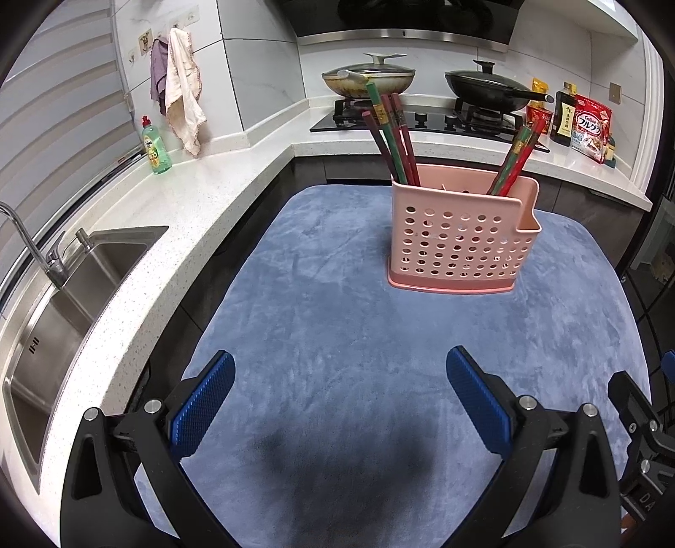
the spot at pixel (511, 301)-the spot at pixel (165, 142) closer to camera	the spot at pixel (511, 301)
depth to the spot at pixel (559, 232)	15 inches
range to the spot at pixel (531, 233)	9 inches
the spot at pixel (516, 280) range from camera	12 inches
the spot at pixel (531, 233)–the spot at pixel (306, 258) distance	12 inches
depth of the spot at pixel (306, 258)	15 inches
estimated depth of the spot at pixel (540, 321)	10 inches
